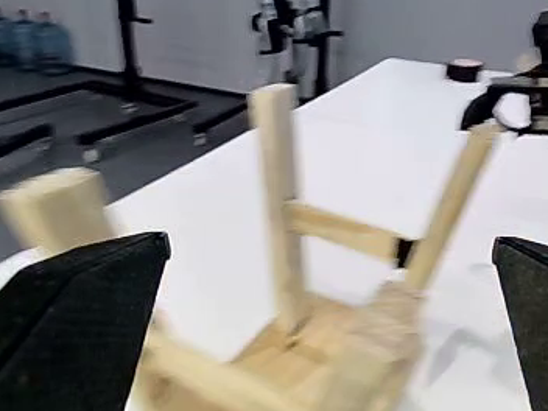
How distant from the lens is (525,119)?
16.80 inches

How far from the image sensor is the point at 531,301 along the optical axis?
0.078 metres

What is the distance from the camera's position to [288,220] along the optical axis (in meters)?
0.375

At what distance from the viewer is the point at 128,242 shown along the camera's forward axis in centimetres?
9.6

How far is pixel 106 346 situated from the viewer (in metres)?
0.081

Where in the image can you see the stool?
(298,393)

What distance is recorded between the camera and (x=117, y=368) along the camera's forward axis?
0.085 meters

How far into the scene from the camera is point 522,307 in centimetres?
8.2

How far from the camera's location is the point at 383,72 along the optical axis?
4.331 ft
